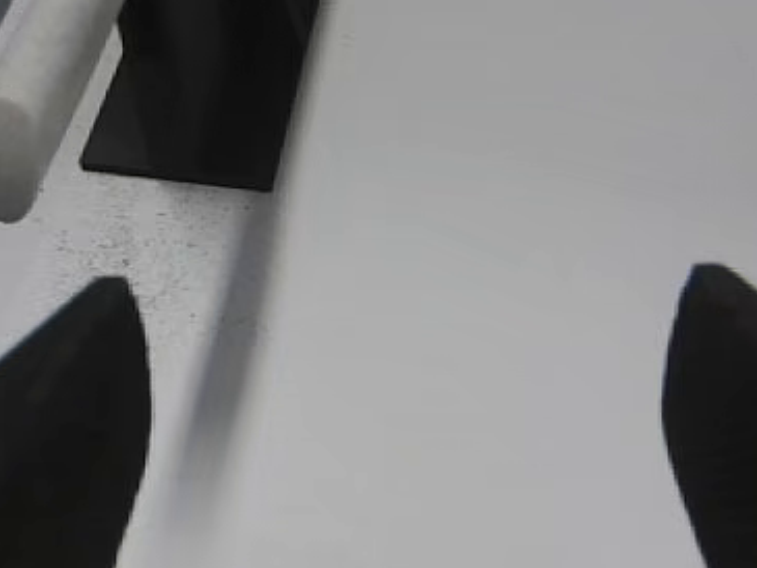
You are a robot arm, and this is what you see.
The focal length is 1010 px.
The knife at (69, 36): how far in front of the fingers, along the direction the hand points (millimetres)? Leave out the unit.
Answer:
154
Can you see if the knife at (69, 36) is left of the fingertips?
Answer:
Yes
